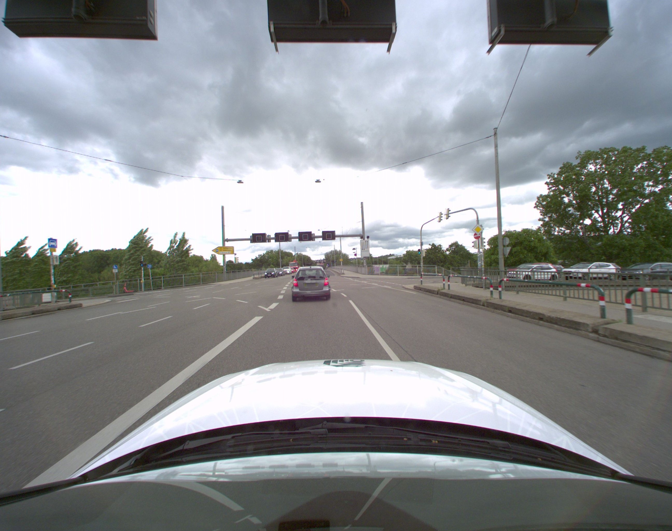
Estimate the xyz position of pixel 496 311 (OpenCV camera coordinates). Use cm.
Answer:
(476, 143, 767)

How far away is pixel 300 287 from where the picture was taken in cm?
1064

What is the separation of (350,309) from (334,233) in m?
27.0

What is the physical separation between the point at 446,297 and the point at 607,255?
4410 centimetres

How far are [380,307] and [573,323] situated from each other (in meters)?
5.04

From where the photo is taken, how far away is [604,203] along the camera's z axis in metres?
43.4

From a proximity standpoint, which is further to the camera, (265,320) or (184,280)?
(184,280)

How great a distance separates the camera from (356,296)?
12.4 m

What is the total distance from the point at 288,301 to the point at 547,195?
49604 mm

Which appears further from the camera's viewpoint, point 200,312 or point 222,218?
point 222,218

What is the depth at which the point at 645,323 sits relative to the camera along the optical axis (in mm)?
4681

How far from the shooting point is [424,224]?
92.6 ft

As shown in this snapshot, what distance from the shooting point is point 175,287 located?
2827 cm

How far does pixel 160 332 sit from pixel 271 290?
11329mm

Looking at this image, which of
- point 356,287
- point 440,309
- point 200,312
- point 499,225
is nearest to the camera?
point 440,309

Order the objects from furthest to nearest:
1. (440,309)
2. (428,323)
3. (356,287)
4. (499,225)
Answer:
1. (499,225)
2. (356,287)
3. (440,309)
4. (428,323)

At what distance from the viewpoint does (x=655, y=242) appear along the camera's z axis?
108ft

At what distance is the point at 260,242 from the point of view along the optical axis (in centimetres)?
3536

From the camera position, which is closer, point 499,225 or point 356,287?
point 356,287

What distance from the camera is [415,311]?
8.08 metres

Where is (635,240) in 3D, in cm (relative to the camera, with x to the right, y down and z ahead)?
(3859, -296, 3288)

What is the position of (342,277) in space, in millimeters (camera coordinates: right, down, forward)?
(211, 1690, 31948)

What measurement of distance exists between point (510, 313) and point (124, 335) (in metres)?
10.3
